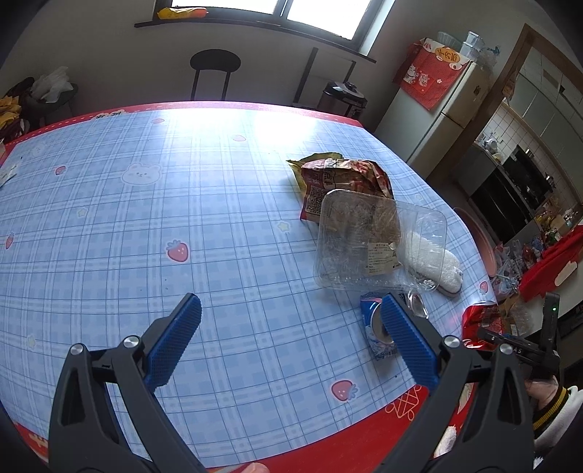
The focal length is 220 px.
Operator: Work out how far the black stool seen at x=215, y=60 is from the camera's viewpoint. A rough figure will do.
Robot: 765 mm
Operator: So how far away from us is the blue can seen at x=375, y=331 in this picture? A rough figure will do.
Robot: 204 mm
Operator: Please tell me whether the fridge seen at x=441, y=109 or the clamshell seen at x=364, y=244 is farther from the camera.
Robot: The fridge
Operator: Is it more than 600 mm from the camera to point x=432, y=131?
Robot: Yes
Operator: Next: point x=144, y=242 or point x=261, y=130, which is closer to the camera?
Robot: Point x=144, y=242
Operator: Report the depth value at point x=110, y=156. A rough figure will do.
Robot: 270 mm
